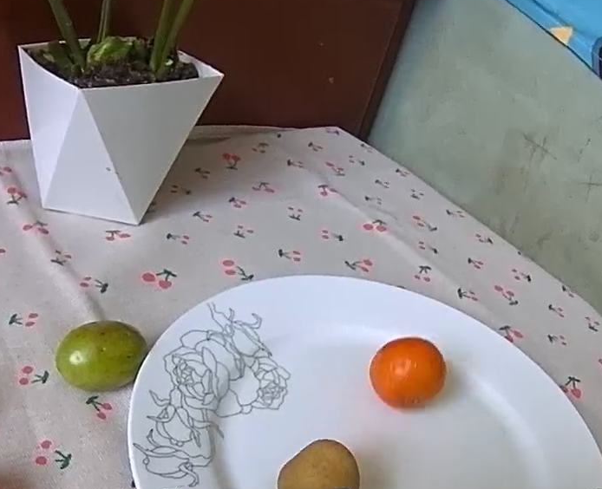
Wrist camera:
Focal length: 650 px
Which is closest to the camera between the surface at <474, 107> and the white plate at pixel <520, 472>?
white plate at pixel <520, 472>
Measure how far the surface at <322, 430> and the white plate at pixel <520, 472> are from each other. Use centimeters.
9.0
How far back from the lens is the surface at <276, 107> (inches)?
19.4
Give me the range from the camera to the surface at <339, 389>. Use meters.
0.271
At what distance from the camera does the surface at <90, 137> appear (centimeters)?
30.2
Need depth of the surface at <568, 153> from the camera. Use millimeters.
439
